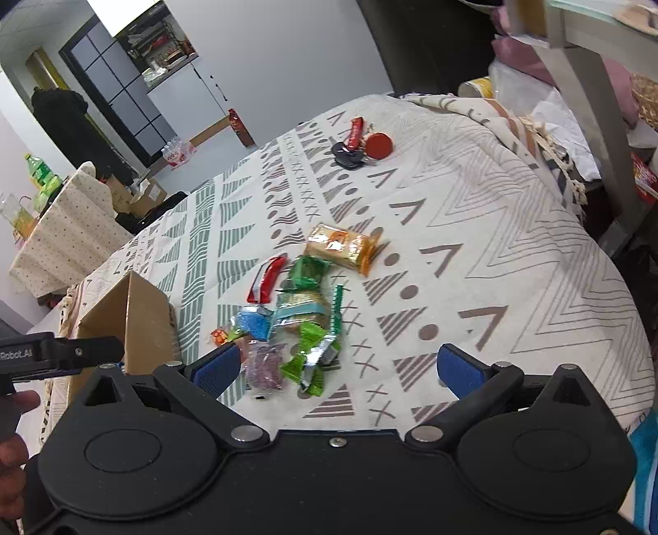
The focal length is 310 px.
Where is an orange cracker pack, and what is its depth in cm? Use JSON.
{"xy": [341, 247], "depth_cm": 33.4}
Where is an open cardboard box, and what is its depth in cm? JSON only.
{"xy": [135, 312], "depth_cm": 31.5}
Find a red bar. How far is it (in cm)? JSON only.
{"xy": [267, 277], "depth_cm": 36.8}
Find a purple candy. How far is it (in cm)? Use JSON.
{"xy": [265, 366], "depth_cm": 27.8}
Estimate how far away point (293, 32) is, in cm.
114.2
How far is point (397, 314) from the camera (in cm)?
27.7
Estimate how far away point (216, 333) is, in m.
0.324
